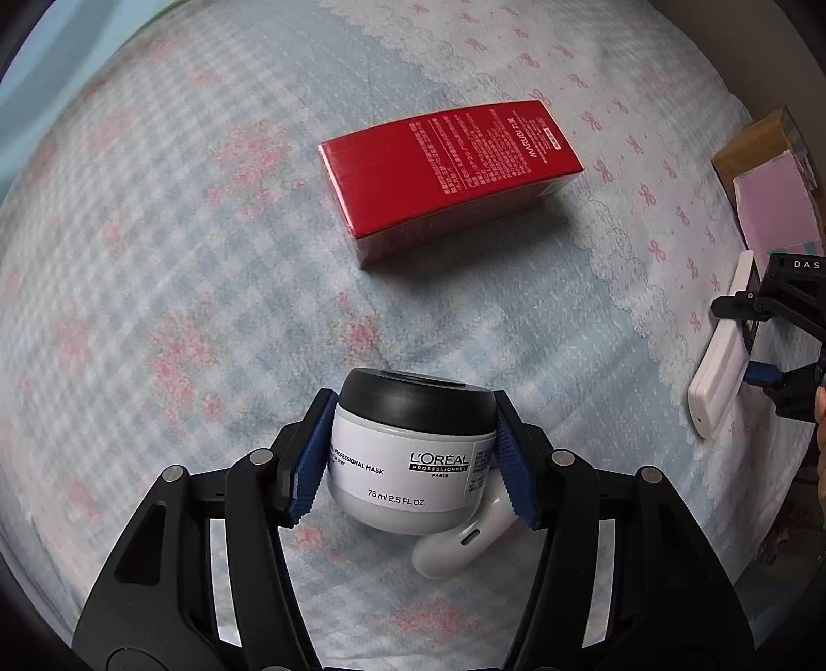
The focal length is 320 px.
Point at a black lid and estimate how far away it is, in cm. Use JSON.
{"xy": [414, 401], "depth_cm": 8.3}
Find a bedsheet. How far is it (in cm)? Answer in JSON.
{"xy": [185, 292], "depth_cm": 12.4}
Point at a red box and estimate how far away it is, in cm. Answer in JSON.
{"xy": [414, 180], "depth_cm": 10.2}
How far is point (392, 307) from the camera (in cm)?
13.7
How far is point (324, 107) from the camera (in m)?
0.142
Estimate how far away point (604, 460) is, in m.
0.140
